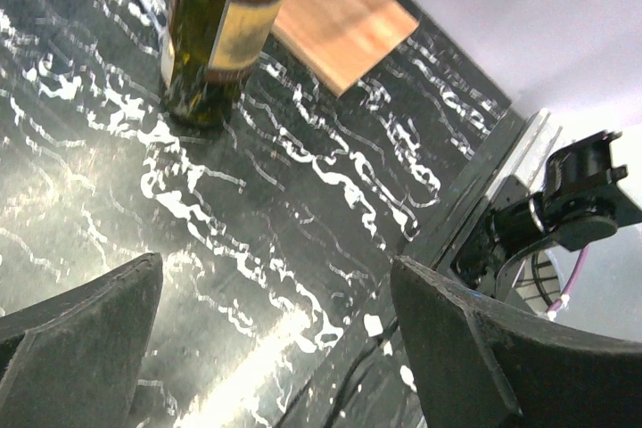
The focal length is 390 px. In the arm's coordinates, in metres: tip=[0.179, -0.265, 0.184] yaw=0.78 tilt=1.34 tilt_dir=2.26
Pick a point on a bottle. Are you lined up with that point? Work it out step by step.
Bottle: at (218, 28)
Where the gripper would land if lowered vertically: (191, 331)
Error right in the picture ~ -0.024 m (as if seen from straight overhead; perspective puts the point's pixel right of the landing spot)
Error up in the picture ~ 0.187 m
Picture right, in the arm's axes = (cos(yaw), sin(yaw)) = (cos(0.78), sin(0.78)) = (0.711, 0.703)
Picture up, in the arm's axes = (-sin(yaw), cos(yaw)) = (-0.703, 0.711)
Move = error right * picture right + error up * picture up = -0.024 * (0.711, 0.703) + 0.187 * (-0.703, 0.711) = (-0.149, 0.116) m
Target = tip + move = (0.179, -0.265) + (-0.149, 0.116) = (0.030, -0.149) m
Distance to move = sqrt((-0.149)**2 + 0.116**2) = 0.189 m
Lined up (within 0.02 m)? 0.189 >= 0.02, so no
